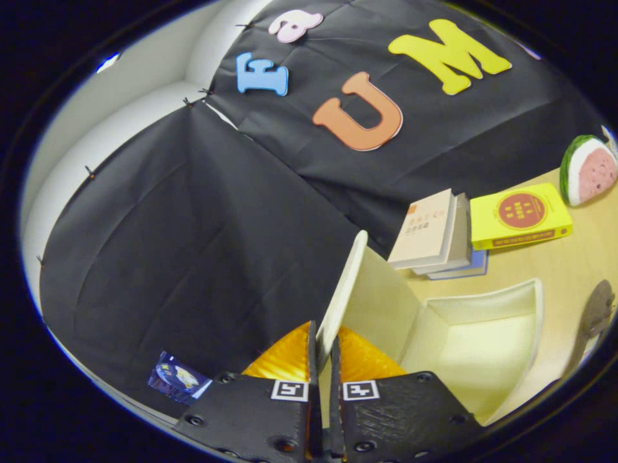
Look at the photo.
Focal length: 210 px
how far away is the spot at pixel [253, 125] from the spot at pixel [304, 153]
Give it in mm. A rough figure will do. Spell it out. three hundred forty-six millimetres
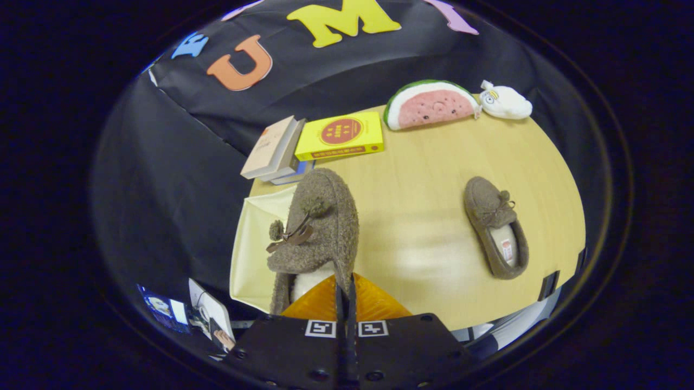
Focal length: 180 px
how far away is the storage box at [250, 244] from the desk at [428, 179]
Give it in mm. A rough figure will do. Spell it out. four hundred thirty-eight millimetres
